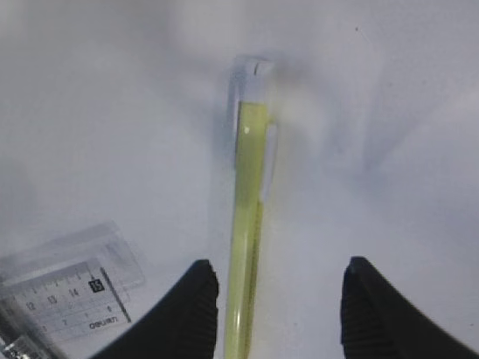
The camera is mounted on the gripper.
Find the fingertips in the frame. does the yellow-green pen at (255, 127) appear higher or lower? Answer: higher
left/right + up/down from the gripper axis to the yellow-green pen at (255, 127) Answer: left by 0.006m / up by 0.033m
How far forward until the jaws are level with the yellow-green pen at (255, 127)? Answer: 0.030m
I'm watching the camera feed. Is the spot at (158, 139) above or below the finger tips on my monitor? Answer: above
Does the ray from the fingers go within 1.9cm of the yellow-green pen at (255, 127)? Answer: no
